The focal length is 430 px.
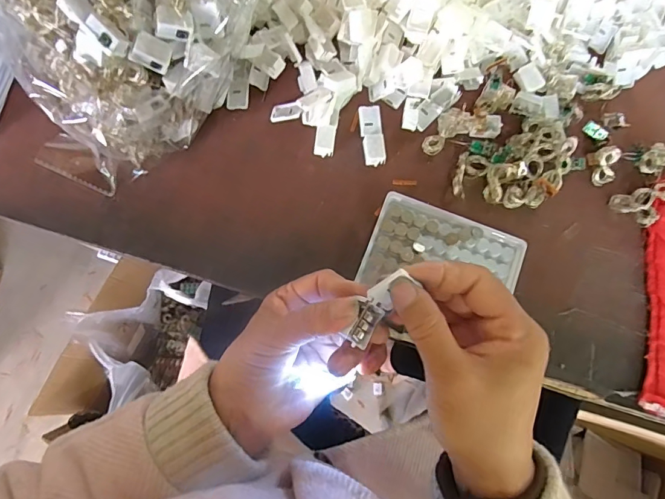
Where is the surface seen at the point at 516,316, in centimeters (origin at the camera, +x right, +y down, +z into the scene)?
(9.5, 3.5, 22.6)

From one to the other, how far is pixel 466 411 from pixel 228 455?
0.146 meters

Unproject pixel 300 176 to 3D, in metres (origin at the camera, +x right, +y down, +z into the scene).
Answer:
(-0.029, -0.067, 0.398)

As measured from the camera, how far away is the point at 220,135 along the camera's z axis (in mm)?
394

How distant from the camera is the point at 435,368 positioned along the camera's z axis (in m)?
0.227

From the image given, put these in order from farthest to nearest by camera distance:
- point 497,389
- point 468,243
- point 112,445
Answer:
point 468,243, point 112,445, point 497,389

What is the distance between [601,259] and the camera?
0.391 m

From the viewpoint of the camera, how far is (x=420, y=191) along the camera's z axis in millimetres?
397

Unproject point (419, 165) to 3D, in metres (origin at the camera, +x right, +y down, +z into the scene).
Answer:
(0.081, -0.078, 0.403)

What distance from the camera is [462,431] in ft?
0.733

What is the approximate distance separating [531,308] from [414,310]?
0.614 ft

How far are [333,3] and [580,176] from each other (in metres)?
0.278

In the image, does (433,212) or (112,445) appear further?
(433,212)

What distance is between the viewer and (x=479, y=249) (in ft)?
1.255

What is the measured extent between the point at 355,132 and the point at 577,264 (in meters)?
0.233

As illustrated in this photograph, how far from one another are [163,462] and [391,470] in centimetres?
21.9

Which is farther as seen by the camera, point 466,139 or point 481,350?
point 466,139

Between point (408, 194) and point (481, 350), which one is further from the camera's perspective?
point (408, 194)

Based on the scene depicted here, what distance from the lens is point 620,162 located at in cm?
41.5

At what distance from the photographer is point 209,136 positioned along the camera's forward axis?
15.40 inches

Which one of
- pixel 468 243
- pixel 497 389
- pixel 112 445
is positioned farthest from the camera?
pixel 468 243

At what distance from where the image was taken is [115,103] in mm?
336

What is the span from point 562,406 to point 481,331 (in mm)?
363
